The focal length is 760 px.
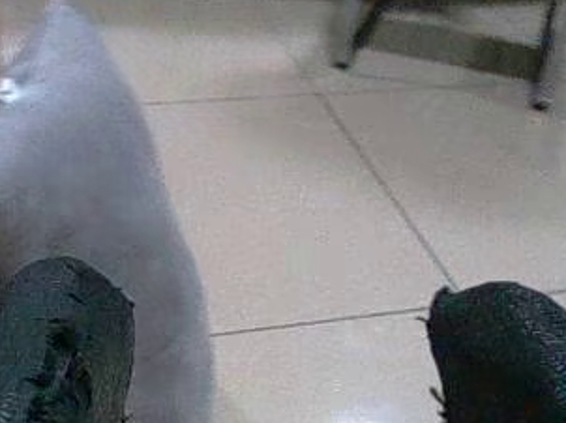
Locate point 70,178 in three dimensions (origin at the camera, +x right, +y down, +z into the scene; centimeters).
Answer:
(-12.8, -1.9, 45.2)

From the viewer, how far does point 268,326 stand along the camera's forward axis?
0.859 meters

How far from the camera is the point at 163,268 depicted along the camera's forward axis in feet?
1.774

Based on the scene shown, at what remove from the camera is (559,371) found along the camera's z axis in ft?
0.241

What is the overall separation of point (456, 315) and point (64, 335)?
0.048 meters

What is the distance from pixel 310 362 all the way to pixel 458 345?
747mm

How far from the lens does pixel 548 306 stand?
89 millimetres

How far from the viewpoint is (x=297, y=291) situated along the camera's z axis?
0.909 m

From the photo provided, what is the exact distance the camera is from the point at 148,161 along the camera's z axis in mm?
548

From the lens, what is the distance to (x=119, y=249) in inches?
19.35

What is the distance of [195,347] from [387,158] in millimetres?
648

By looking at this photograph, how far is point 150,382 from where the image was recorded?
539mm

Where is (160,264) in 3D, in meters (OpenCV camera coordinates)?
(-0.088, 0.038, 0.538)

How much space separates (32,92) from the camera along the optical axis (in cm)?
46.7

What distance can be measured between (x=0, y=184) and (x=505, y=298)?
36.6 cm

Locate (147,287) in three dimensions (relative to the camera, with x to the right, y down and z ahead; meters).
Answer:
(-0.094, 0.053, 0.522)

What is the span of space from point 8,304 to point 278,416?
0.708 metres

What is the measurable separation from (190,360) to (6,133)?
0.785 ft
